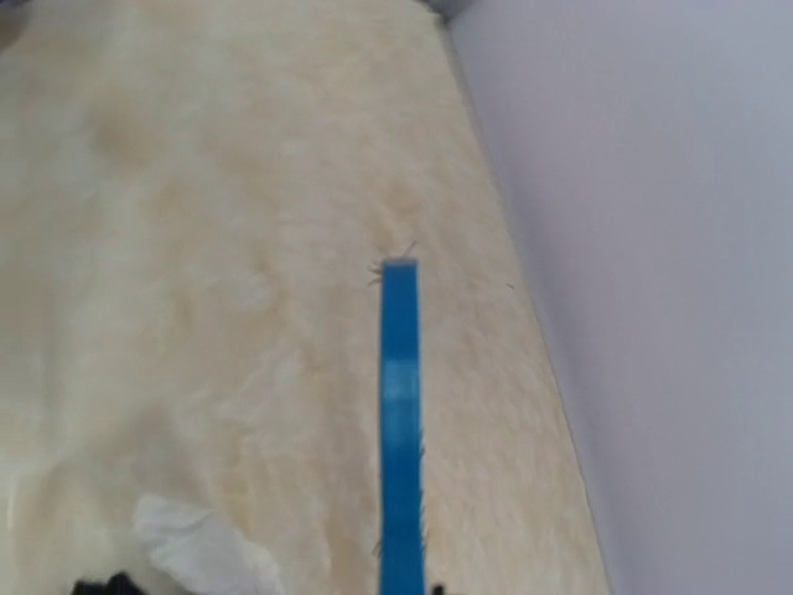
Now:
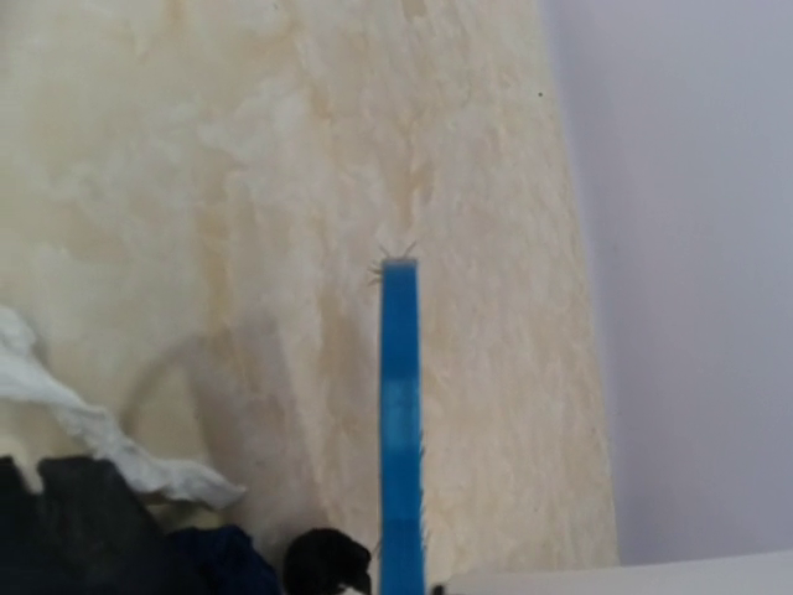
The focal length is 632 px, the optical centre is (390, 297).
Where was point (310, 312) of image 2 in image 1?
[317, 540]
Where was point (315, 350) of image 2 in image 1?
[324, 570]
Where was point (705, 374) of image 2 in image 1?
[694, 518]
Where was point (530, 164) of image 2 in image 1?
[506, 354]
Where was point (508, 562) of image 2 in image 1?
out of view
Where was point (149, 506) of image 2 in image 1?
out of view
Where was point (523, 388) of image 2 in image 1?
[518, 563]
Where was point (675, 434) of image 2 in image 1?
[675, 576]
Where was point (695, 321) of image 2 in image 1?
[678, 470]
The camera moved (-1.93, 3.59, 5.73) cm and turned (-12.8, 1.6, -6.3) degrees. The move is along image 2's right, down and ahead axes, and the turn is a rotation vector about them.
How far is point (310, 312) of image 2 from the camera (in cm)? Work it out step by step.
Same point in image 1: (317, 540)
Lens distortion: too large to triangulate
Depth: about 23.0 cm
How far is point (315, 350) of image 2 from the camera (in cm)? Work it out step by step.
Same point in image 1: (324, 570)
Lens distortion: too large to triangulate
Depth: about 22.9 cm
